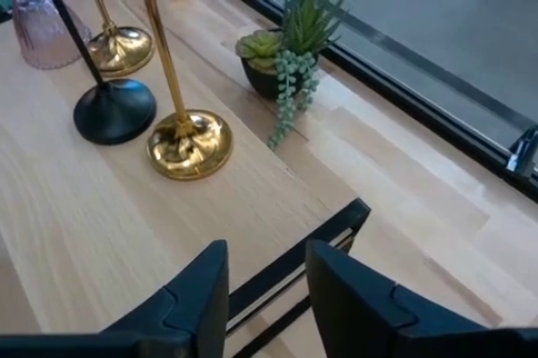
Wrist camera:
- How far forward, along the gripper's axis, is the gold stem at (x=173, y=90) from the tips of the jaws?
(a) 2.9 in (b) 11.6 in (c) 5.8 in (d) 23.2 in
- c
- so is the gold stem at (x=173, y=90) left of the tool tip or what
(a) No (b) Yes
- b
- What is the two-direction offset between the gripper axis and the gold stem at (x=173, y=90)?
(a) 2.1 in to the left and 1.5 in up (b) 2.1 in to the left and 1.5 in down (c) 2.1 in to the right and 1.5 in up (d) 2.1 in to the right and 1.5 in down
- a
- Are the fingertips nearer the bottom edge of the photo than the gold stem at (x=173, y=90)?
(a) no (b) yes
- b
